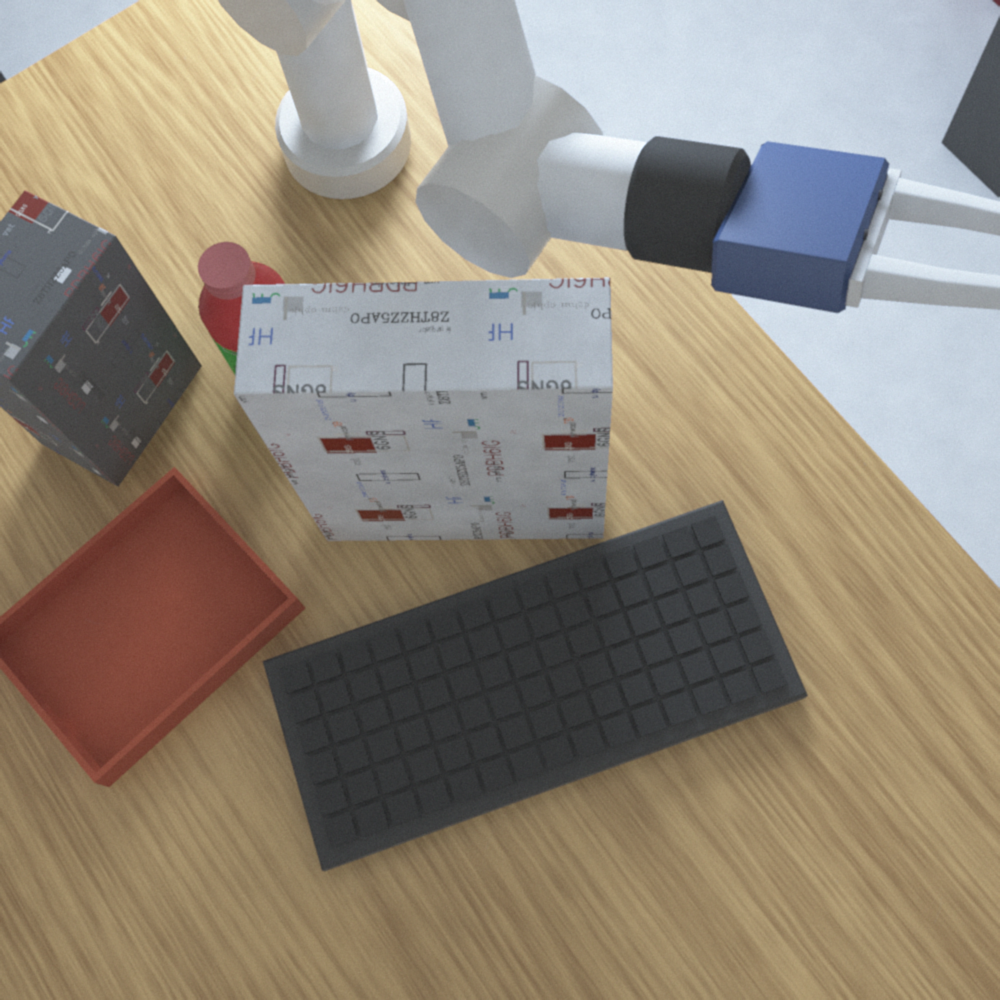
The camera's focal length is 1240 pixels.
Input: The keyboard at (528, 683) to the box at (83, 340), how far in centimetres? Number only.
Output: 32.3
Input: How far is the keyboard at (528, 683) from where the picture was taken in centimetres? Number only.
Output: 73.9
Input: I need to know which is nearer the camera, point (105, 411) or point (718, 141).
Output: point (105, 411)
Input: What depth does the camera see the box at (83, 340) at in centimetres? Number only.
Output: 70.2
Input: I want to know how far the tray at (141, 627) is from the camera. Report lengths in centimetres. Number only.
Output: 78.0
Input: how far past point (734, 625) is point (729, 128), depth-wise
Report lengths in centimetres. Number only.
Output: 123.7
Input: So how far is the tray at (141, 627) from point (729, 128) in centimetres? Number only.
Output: 149.7
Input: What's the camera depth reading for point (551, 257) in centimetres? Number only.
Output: 85.2
